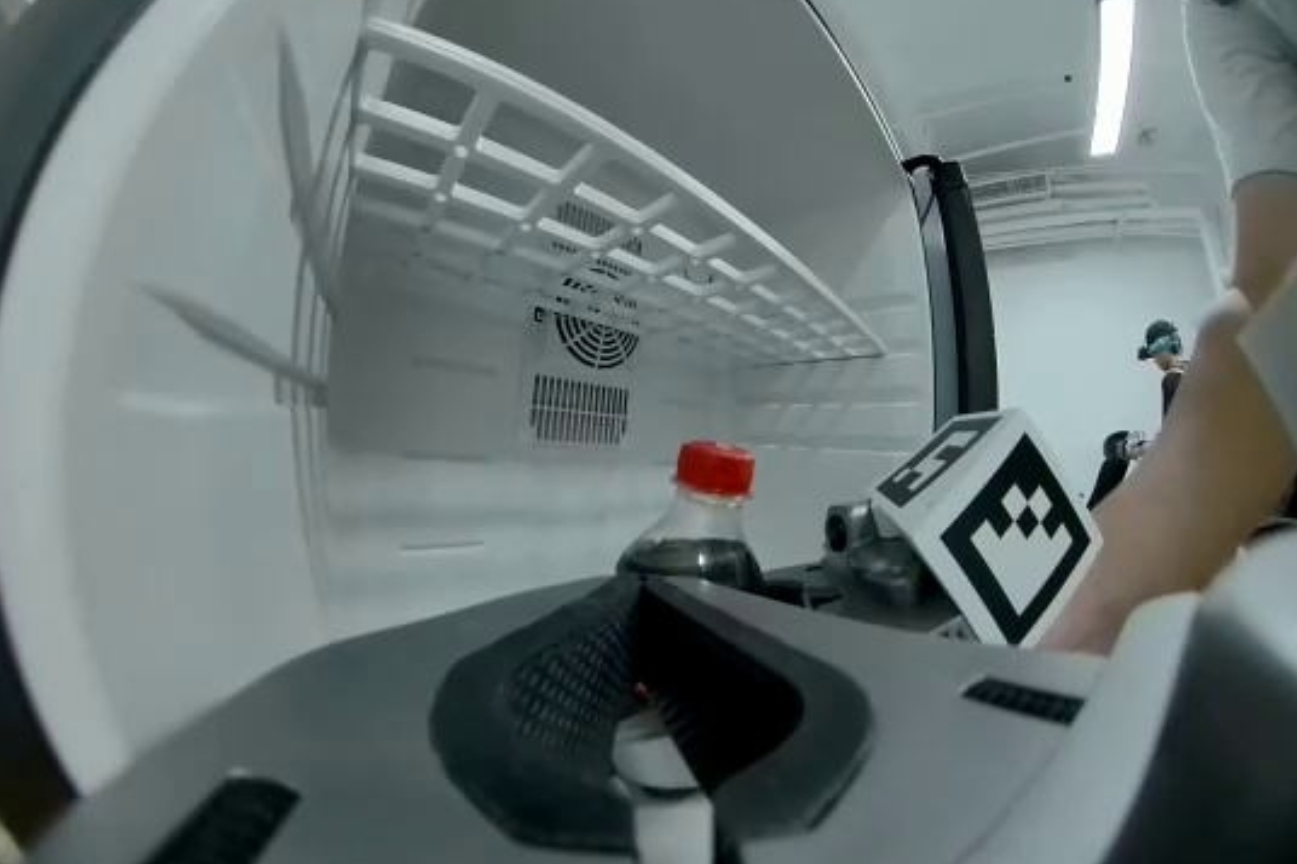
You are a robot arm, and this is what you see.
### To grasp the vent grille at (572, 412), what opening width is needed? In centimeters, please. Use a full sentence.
For the vent grille at (572, 412), the width is 4.9 centimeters.

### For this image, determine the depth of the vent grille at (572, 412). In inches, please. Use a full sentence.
From the lens, the vent grille at (572, 412) is about 10.9 inches away.

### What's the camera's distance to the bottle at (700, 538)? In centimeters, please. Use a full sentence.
In this image, the depth of the bottle at (700, 538) is roughly 15.8 centimeters.

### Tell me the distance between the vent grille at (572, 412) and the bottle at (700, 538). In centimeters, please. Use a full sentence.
Going straight from the vent grille at (572, 412) to the bottle at (700, 538) covers 15.4 centimeters.

